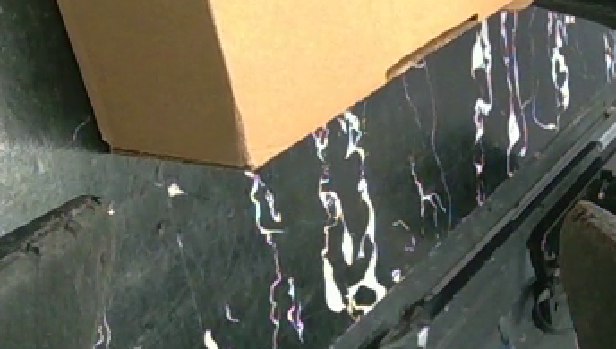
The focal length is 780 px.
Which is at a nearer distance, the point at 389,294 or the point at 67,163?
the point at 67,163

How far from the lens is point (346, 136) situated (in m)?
0.323

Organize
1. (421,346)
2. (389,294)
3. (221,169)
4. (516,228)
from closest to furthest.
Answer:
(221,169) → (389,294) → (421,346) → (516,228)

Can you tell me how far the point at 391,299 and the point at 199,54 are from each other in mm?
206

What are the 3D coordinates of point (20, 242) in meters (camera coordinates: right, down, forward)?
(-0.043, 0.010, 0.118)

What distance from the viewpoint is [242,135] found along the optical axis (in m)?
0.190

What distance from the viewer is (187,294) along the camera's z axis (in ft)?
0.863

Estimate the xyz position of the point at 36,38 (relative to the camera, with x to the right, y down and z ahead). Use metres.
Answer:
(-0.073, -0.037, 0.211)

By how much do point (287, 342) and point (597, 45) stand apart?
36.1 cm

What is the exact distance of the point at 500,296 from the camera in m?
0.456

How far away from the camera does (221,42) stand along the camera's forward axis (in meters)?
0.182

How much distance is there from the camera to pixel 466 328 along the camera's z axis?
428mm

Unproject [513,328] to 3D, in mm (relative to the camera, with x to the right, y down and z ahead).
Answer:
(125, 93, 469)

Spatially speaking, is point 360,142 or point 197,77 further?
point 360,142

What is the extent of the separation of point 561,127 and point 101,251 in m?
0.416

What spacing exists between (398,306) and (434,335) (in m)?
0.045

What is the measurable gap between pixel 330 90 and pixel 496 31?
0.237 m

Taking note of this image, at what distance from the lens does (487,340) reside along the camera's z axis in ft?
1.465

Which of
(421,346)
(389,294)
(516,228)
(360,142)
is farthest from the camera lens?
(516,228)

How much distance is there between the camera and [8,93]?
206mm

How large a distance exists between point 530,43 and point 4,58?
33.4 cm

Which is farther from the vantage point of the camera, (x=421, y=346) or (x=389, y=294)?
(x=421, y=346)

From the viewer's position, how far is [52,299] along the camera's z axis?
0.400 feet
